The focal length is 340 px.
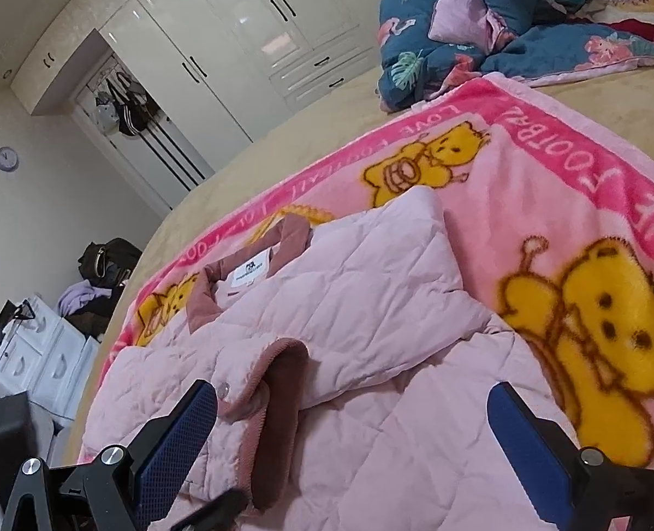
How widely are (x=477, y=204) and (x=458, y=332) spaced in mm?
184

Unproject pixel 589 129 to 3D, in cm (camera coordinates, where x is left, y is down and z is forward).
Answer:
(-34.4, -19.4, 31.9)

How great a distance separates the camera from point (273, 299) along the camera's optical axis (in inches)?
13.63

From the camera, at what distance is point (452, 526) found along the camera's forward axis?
131 mm

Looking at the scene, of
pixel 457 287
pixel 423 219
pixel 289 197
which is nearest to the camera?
pixel 457 287

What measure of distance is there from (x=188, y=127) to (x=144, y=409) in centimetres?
257.0

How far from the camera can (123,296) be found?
3.630 ft

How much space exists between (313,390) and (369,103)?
98.8 cm

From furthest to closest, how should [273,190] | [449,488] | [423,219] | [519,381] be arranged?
[273,190]
[423,219]
[519,381]
[449,488]

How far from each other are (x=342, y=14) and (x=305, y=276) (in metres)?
2.533

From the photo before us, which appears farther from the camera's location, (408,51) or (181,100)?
(181,100)

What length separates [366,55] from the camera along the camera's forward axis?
7.272 feet

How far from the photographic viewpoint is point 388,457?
188 mm

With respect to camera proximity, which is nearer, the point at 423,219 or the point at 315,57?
the point at 423,219

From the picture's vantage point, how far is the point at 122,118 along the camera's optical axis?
262.1 centimetres

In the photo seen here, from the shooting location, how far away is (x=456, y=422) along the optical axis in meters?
0.177

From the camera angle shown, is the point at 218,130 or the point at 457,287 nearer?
the point at 457,287

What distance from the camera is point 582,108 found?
1.227 ft

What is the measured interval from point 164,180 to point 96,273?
1.568 meters

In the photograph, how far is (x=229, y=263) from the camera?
56.0 centimetres

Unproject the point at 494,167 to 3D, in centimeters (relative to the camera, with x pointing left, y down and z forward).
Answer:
(-20.4, -12.5, 36.7)

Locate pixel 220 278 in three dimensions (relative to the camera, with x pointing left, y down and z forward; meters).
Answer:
(0.183, 0.021, 0.559)

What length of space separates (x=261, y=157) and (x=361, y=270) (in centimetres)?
106.0
